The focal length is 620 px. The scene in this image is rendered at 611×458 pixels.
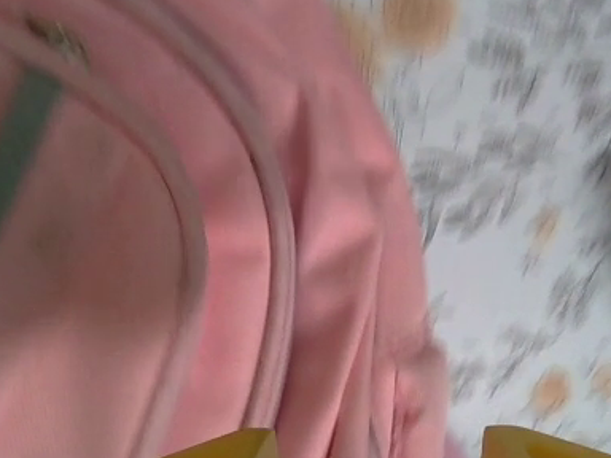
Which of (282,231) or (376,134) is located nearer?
(282,231)

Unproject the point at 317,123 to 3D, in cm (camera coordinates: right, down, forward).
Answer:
(0.4, -2.9, 17.2)

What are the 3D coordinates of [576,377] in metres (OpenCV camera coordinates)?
(0.114, 0.063, 0.250)

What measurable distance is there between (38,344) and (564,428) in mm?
207

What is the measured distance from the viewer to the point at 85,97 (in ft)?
0.469

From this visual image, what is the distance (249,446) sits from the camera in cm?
8.5

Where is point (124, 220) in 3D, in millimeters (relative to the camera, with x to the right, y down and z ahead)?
(-41, -2, 147)

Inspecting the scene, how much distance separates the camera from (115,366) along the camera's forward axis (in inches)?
5.81

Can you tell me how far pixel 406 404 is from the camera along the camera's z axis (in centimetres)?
17.8

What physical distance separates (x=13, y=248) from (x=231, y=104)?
0.201 ft

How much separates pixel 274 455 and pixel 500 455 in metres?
0.034

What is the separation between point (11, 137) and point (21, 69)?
0.049 feet

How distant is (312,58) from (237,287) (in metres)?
0.071

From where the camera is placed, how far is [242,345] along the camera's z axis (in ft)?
0.531

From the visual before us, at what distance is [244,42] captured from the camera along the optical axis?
6.56 inches

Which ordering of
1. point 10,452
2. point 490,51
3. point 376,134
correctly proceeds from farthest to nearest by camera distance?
point 490,51 > point 376,134 > point 10,452

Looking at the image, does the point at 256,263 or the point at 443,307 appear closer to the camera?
the point at 256,263

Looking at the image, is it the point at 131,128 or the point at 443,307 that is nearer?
the point at 131,128

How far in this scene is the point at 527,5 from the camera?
23.7 cm

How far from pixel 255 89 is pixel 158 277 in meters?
0.056

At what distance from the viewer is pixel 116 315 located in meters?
0.147

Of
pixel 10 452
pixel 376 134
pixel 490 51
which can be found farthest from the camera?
pixel 490 51

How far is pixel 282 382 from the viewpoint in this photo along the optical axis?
0.165m
